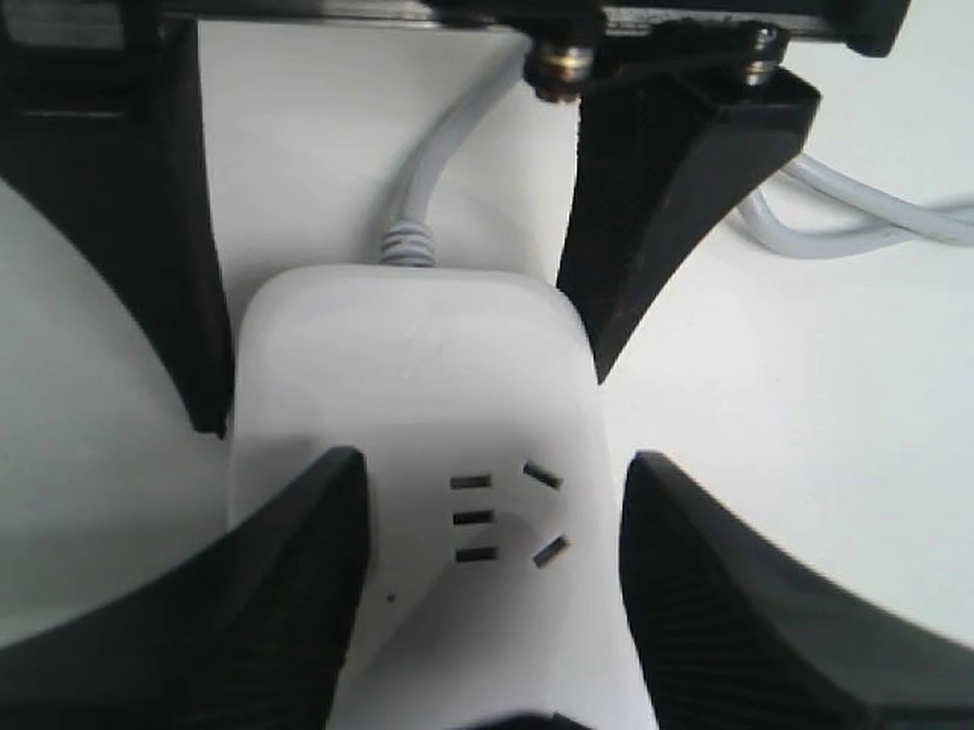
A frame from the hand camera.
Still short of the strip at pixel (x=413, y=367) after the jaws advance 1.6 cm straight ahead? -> Yes.
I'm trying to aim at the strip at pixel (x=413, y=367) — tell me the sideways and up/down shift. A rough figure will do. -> Left: 1 cm and up: 2 cm.
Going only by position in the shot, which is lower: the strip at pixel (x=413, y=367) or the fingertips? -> The fingertips.
